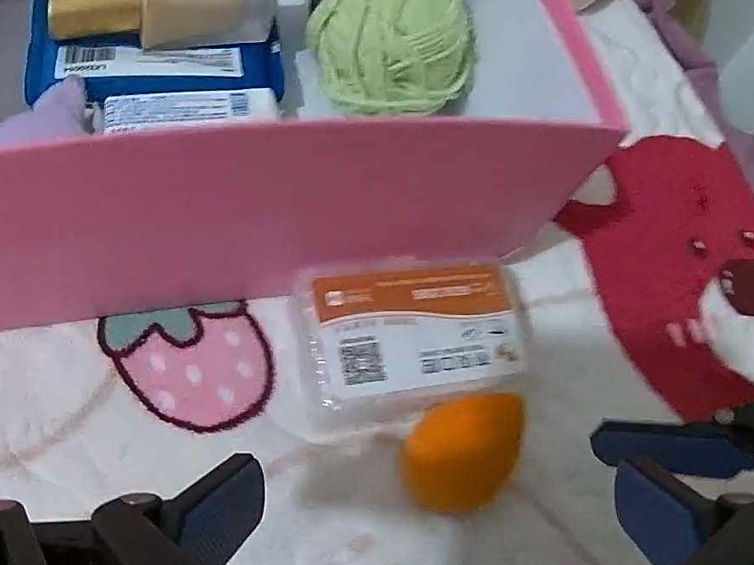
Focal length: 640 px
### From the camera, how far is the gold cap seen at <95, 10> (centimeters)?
23.2 cm

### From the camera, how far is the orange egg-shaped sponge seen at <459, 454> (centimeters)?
23.2 cm

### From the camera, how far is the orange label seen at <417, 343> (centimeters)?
24.1 cm

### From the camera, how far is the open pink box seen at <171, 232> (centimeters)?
19.2 cm

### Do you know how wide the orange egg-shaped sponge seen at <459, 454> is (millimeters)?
46 mm

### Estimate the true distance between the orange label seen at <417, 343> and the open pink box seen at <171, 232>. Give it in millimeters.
99 mm

